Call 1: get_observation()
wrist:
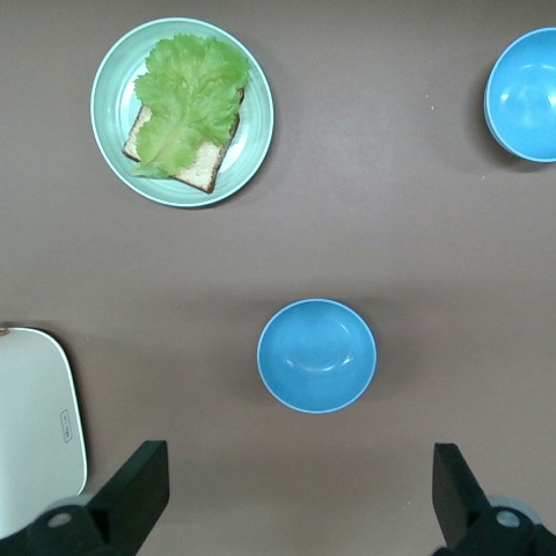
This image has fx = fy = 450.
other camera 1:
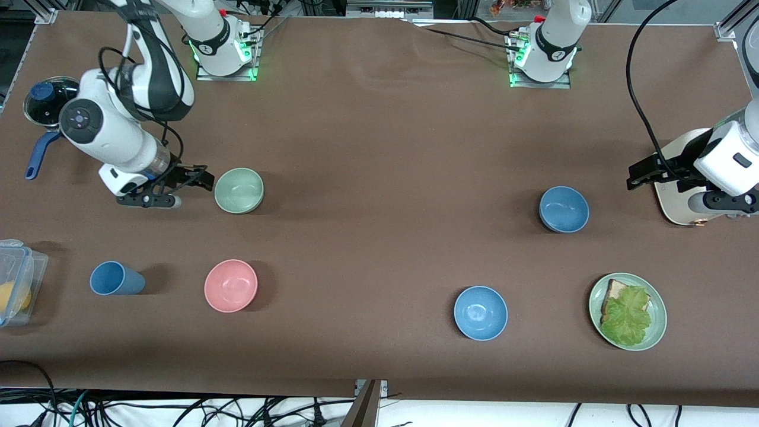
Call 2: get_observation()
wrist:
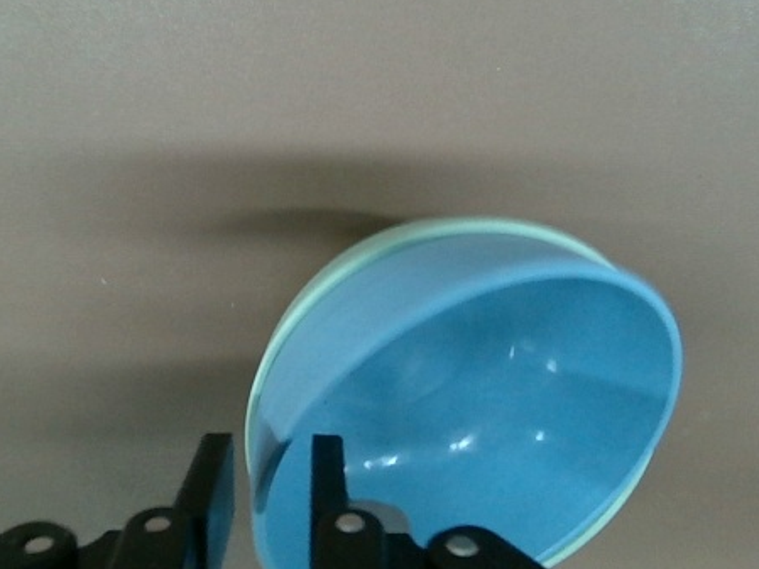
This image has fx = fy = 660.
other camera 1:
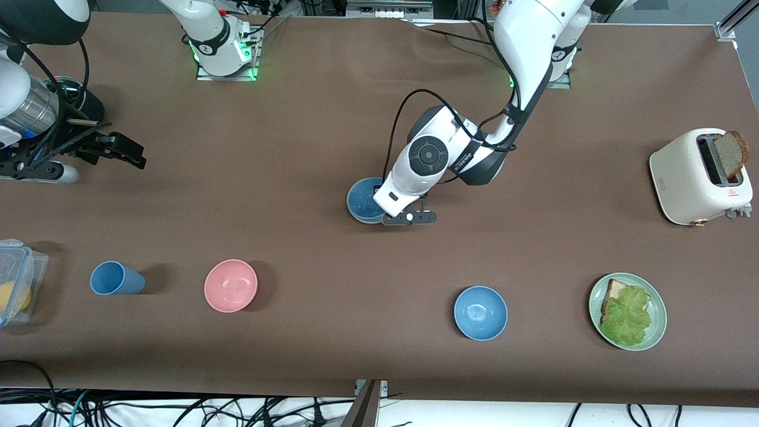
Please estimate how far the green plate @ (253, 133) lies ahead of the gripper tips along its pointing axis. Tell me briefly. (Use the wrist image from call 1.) 14.3 in along the approach axis.
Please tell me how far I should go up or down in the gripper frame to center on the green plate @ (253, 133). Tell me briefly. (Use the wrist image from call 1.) Jog 7.9 in up.
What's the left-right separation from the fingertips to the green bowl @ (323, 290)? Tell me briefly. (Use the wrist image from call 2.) Around 0.5 in right.
